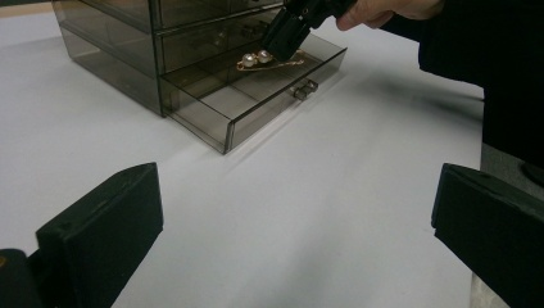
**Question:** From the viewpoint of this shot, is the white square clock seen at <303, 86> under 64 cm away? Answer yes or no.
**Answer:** I can't find the white square clock in this picture.

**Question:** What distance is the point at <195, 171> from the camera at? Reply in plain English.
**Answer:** The point at <195, 171> sits about 19.9 cm away.

